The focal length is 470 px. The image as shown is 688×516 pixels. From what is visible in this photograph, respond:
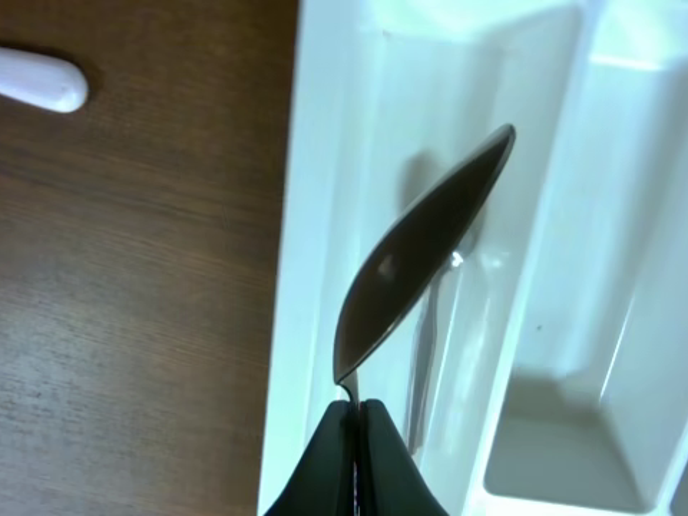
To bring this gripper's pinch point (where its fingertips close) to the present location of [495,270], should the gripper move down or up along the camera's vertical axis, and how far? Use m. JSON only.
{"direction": "up", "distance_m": 0.029}

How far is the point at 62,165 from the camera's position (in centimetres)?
22.5

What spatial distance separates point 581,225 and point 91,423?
0.919 ft

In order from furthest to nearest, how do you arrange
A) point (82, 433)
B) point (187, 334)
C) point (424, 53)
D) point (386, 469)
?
point (82, 433), point (187, 334), point (424, 53), point (386, 469)

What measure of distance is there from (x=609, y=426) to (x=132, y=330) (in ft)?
0.813

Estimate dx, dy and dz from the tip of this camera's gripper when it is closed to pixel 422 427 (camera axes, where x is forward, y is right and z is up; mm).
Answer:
(150, 39, -56)

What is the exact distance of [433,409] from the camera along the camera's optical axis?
9.52 inches

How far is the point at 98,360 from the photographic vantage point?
25.3 centimetres

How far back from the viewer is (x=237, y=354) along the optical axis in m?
0.245

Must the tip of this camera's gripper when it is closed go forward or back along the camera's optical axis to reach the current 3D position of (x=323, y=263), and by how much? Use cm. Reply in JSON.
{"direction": "forward", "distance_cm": 8.4}

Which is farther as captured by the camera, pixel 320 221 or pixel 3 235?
pixel 3 235

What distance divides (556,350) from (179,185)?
0.661 feet

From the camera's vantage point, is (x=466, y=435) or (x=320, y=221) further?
(x=466, y=435)

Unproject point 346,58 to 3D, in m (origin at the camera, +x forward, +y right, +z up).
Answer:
(0.160, 0.001, 0.069)

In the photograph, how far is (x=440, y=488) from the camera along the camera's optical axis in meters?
0.234

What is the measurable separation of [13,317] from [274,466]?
16.3 cm

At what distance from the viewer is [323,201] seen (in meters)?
0.173

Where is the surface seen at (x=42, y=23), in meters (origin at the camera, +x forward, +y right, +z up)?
(0.208, -0.132, 0.103)

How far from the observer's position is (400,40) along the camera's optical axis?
0.196 meters

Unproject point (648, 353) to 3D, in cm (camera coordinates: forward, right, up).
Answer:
(20.2, 13.7, -4.3)

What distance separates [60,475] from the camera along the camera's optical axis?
0.278 meters

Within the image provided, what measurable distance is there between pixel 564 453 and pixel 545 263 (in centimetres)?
9.3

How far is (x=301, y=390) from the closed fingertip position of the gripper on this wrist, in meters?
0.103

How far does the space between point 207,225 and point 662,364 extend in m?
0.216

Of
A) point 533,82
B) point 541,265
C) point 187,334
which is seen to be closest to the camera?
point 533,82

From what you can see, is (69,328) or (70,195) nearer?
(70,195)

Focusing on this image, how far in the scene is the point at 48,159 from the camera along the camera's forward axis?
0.224 metres
